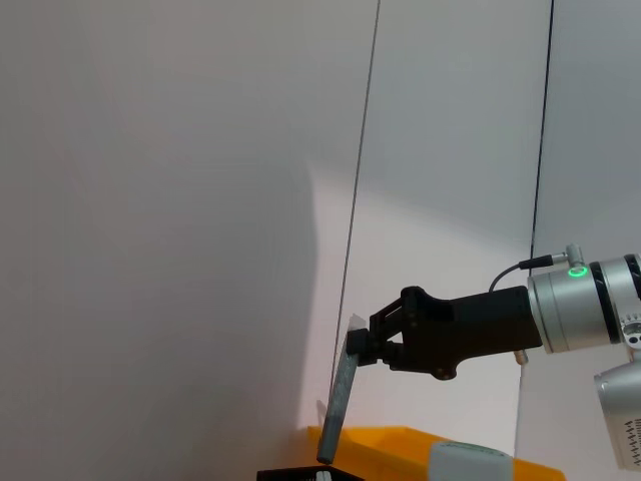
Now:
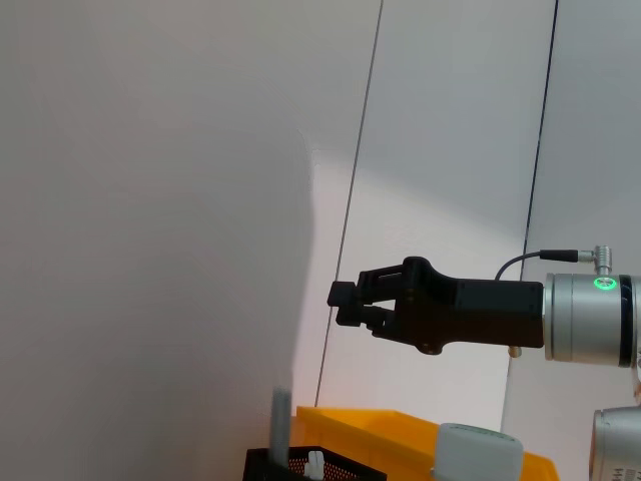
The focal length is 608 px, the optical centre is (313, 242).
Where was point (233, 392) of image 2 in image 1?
[245, 415]
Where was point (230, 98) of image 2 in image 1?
[230, 132]
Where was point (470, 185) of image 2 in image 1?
[470, 201]
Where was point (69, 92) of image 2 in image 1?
[76, 136]
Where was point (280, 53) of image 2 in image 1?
[277, 85]
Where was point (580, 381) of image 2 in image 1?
[591, 389]
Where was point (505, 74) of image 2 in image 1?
[499, 91]
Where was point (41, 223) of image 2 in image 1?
[54, 262]
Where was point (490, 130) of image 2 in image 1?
[487, 146]
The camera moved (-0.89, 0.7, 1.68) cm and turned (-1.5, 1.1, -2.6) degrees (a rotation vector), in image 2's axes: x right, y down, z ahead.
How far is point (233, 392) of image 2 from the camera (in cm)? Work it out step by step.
In image 1: (245, 415)
Lens distortion: small
Corrected for the turn = (245, 415) rotated by (1.5, -1.1, 2.6) degrees = (226, 395)
Parallax in x = 226 - 233 = -7 px, too small to triangulate
Estimated depth ≈ 54.2 cm
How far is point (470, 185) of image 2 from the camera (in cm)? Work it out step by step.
In image 1: (470, 201)
Lens distortion: small
Corrected for the turn = (470, 201) rotated by (1.5, -1.1, 2.6) degrees = (460, 192)
Parallax in x = 460 - 470 = -10 px
Pixels from centre = 460 - 313 = 147 px
Depth = (focal length * move right - pixels from centre * move ahead) / parallax = (608 * (-0.89) - 147 * 1.68) / (-10) = (-541.12 - 246.96) / (-10) = -788.08 / (-10) = 78.8 cm
